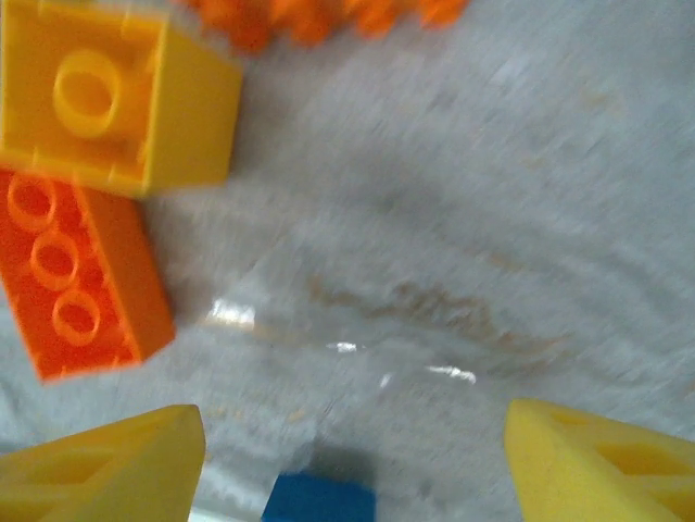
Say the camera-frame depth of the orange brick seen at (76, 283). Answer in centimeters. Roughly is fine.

11 centimeters

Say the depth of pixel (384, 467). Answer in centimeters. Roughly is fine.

13 centimeters

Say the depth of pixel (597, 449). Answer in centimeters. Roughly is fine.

7 centimeters

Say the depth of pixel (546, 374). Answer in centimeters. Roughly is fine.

12 centimeters

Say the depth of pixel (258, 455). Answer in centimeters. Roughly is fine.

14 centimeters

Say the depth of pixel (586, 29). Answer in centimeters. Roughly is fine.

10 centimeters

